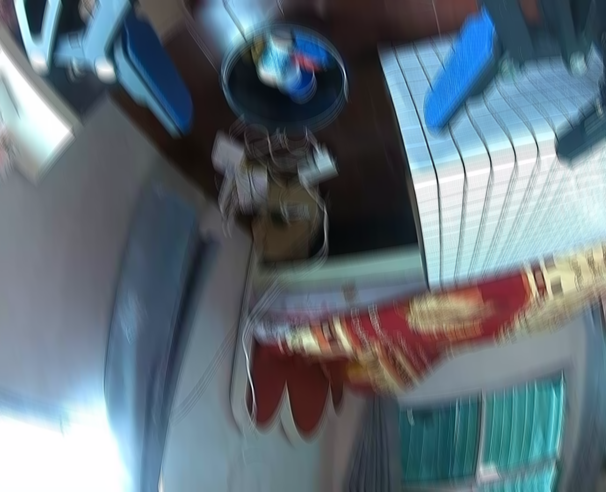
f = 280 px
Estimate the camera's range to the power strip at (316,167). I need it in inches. 36.1 inches
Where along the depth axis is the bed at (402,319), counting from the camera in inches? 34.0 inches
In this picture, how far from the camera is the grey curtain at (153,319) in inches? 23.0 inches
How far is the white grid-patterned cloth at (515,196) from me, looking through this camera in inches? 15.4 inches
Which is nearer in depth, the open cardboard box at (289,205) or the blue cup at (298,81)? the blue cup
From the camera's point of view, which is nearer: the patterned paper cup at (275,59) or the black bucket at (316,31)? the black bucket
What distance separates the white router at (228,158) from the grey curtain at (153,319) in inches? 23.5 inches
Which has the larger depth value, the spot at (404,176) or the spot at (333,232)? the spot at (333,232)
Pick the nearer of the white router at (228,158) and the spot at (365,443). the white router at (228,158)
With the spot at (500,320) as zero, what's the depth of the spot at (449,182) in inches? -19.7 inches
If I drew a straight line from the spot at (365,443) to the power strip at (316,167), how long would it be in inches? 85.5 inches
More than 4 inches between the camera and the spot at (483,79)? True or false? false
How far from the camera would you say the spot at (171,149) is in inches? 34.3 inches
